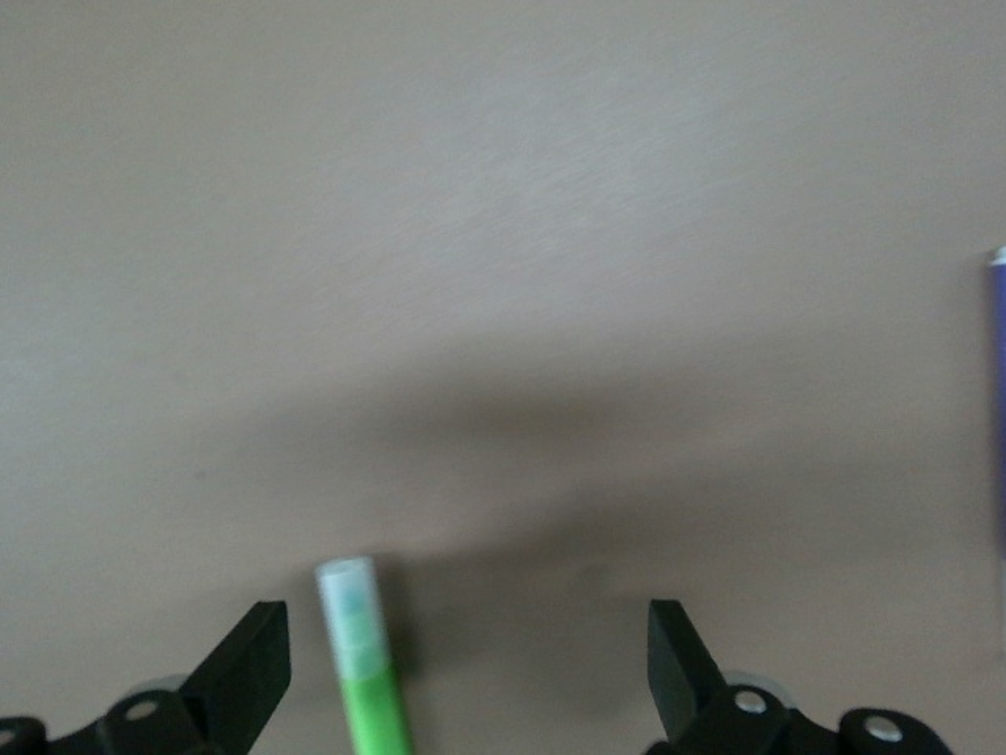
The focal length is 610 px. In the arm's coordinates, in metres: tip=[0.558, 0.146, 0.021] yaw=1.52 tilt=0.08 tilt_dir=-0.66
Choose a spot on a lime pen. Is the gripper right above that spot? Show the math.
Lime pen: at (363, 669)
Where the gripper would land: (478, 569)
Gap right in the picture ≈ -0.035 m
Gap up in the picture ≈ -0.026 m
Picture right, in the arm's axes = (cos(yaw), sin(yaw)) = (cos(1.52), sin(1.52)) = (0.051, 0.999)
Picture up, in the arm's axes = (-sin(yaw), cos(yaw)) = (-0.999, 0.051)
Move = gap right · picture right + gap up · picture up = -0.035 · (0.051, 0.999) + (-0.026) · (-0.999, 0.051) = (0.024, -0.036) m
Target = tip + move = (0.558, 0.146) + (0.024, -0.036) = (0.582, 0.110) m
Length of the move = √(0.024² + (-0.036)²) = 0.043 m
Lined up (within 0.02 m)? 0.043 ≥ 0.02, so no
